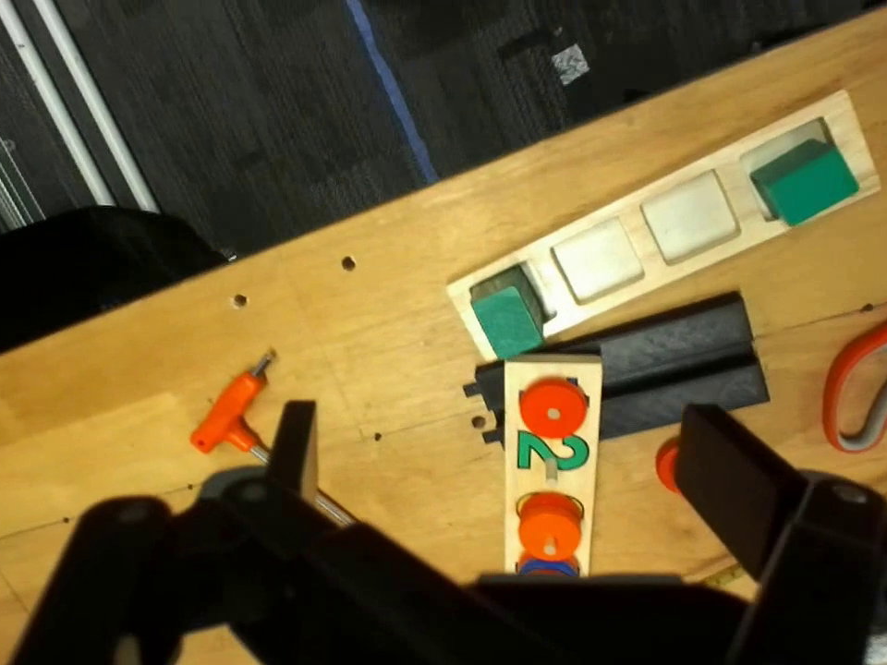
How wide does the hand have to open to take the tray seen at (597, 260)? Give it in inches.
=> about 2.1 inches
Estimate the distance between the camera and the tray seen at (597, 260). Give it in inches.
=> about 15.0 inches
